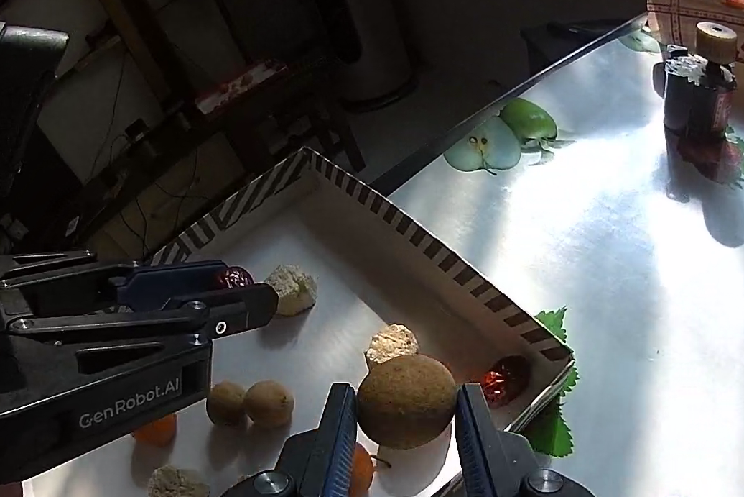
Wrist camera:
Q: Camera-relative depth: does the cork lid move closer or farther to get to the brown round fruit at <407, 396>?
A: closer
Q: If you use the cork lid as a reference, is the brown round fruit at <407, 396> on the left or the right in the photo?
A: left
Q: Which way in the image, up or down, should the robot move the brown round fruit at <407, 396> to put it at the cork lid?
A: up
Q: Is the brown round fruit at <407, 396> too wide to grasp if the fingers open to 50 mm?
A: no
